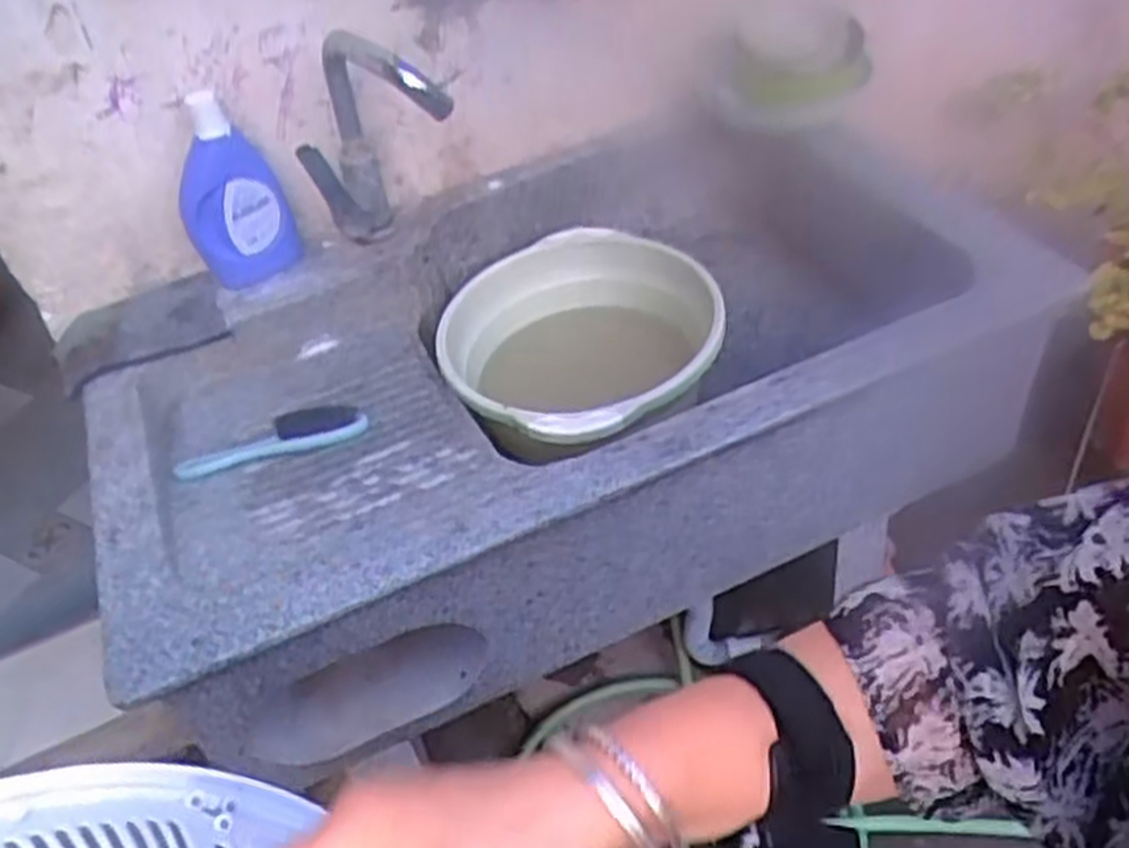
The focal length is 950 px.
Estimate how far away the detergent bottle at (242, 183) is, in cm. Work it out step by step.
Edges: (184, 98), (273, 276)
Physical size parallel to the image plane ≈ 21.0 cm
Size in the image = √((273 - 184)² + (276 - 98)²) = 199 px
Distance from the camera = focal length × physical size / size in the image = 950 × 21.0 / 199 = 100.3 cm
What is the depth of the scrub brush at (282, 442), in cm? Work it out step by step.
Edges: (173, 469), (368, 419)
Physical size parallel to the image plane ≈ 19.4 cm
Size in the image = √((368 - 173)² + (469 - 419)²) = 201 px
Distance from the camera = focal length × physical size / size in the image = 950 × 19.4 / 201 = 91.7 cm
